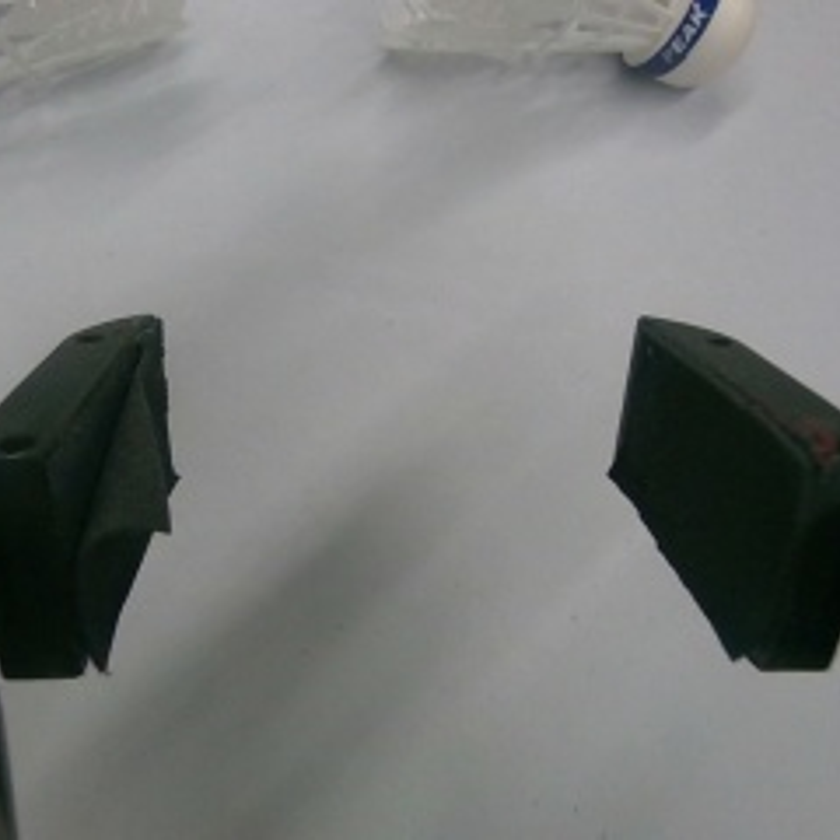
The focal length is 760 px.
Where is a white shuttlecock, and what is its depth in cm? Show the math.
Location: (680, 40)
Endpoints: (386, 43), (743, 43)
Span in the image = 743 - 386 = 357 px
Physical span ≈ 8.0 cm
Distance = focal length * physical span / span in the image = 760 * 8.0 / 357 = 17.0 cm
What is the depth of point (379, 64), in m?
0.179
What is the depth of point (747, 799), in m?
0.140
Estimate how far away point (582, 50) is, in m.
0.172
